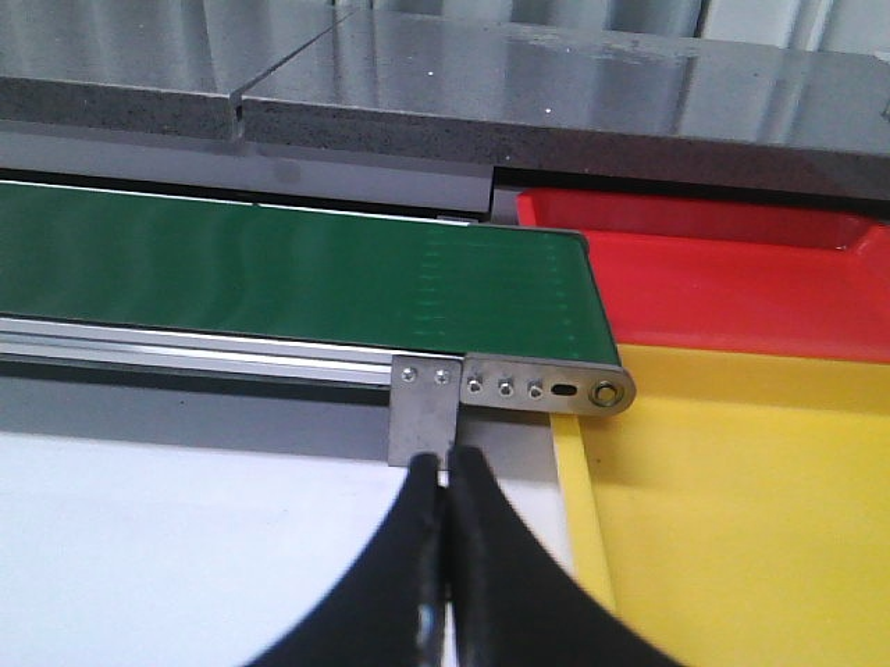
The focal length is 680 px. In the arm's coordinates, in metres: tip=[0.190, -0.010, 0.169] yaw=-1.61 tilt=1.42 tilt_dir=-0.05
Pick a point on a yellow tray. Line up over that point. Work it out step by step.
Yellow tray: at (727, 503)
Spot straight below the gripper: below the picture
Error right in the picture ≈ 0.147 m
Error up in the picture ≈ 0.167 m
Picture right, in the arm's axes = (cos(yaw), sin(yaw)) = (cos(-1.61), sin(-1.61)) = (-0.039, -0.999)
Picture up, in the arm's axes = (-sin(yaw), cos(yaw)) = (0.999, -0.039)
Move = error right * picture right + error up * picture up = 0.147 * (-0.039, -0.999) + 0.167 * (0.999, -0.039) = (0.161, -0.153) m
Target = tip + move = (0.190, -0.010) + (0.161, -0.153) = (0.351, -0.163) m
Distance to move = sqrt(0.161^2 + (-0.153)^2) = 0.222 m
Already lined up (within 0.02 m)? 0.222 >= 0.02, so no
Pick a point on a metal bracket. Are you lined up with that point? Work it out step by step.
Metal bracket: at (424, 389)
Spot straight below the gripper: below the picture
Error right in the picture ≈ -0.006 m
Error up in the picture ≈ 0.181 m
Picture right, in the arm's axes = (cos(yaw), sin(yaw)) = (cos(-1.61), sin(-1.61)) = (-0.039, -0.999)
Picture up, in the arm's axes = (-sin(yaw), cos(yaw)) = (0.999, -0.039)
Move = error right * picture right + error up * picture up = -0.006 * (-0.039, -0.999) + 0.181 * (0.999, -0.039) = (0.181, -0.001) m
Target = tip + move = (0.190, -0.010) + (0.181, -0.001) = (0.371, -0.011) m
Distance to move = sqrt(0.181^2 + (-0.001)^2) = 0.181 m
Lined up (within 0.02 m)? 0.181 >= 0.02, so no
